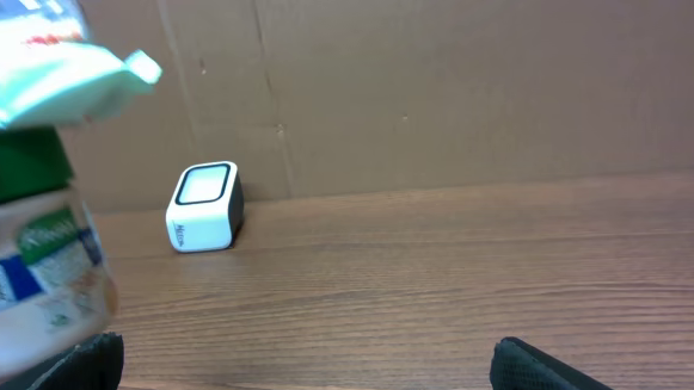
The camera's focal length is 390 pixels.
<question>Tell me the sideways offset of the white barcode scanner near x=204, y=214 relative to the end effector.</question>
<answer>139 mm to the left</answer>
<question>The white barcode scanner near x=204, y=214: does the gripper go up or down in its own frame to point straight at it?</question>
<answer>down</answer>
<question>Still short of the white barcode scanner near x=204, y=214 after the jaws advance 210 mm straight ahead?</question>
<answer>yes</answer>
